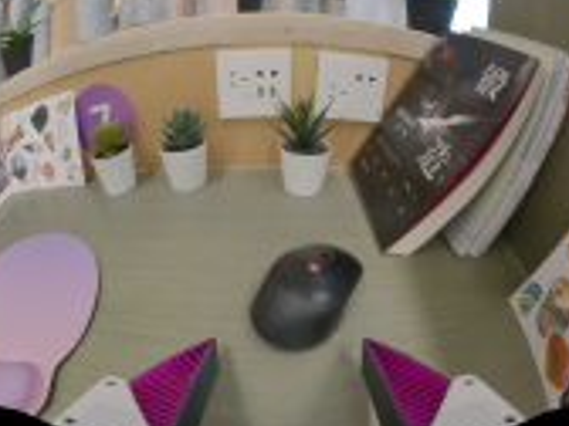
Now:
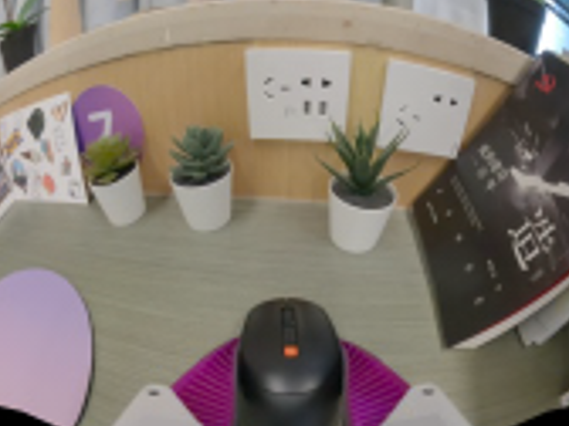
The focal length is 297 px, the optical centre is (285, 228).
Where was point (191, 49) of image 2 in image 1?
[175, 53]
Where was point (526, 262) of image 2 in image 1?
[431, 173]
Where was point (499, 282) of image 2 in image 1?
[414, 194]
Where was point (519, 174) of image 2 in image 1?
[424, 119]
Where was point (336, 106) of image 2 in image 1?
[282, 89]
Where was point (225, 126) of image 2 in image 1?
[201, 109]
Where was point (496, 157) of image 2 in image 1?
[408, 113]
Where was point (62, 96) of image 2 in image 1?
[67, 92]
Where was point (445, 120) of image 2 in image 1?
[367, 92]
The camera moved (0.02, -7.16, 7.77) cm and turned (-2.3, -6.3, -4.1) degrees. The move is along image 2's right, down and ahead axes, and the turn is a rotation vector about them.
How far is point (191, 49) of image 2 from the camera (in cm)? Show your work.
Match in image 1: (175, 53)
Lens distortion: too large to triangulate
Depth by eye: about 22.2 cm
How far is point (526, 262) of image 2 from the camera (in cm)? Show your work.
Match in image 1: (431, 173)
Lens distortion: too large to triangulate
Depth by eye: about 15.0 cm
